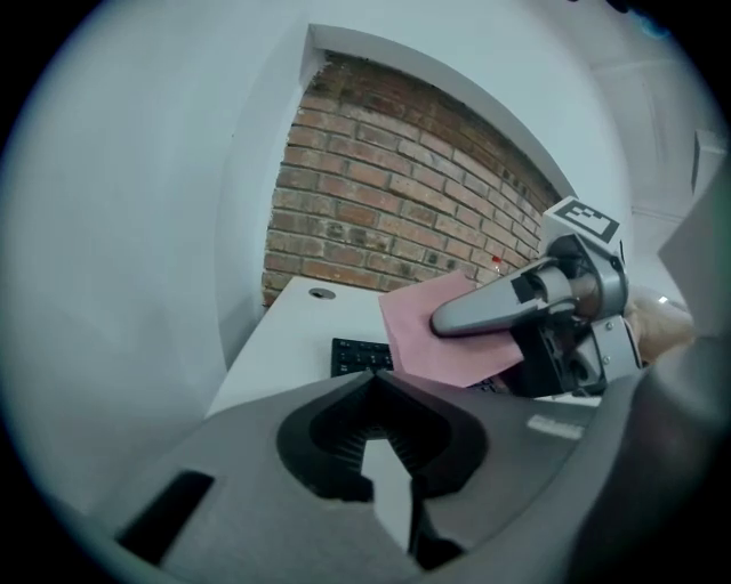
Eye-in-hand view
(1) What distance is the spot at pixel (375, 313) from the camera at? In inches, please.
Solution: Approximately 16.0 in.
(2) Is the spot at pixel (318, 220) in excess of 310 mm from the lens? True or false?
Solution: True
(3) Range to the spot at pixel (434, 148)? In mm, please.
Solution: Looks like 423 mm.
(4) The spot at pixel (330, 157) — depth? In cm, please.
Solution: Somewhere near 39.0 cm.
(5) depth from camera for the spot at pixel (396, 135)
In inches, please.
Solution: I'd estimate 15.5 in.
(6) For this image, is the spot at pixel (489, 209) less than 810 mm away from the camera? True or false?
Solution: True
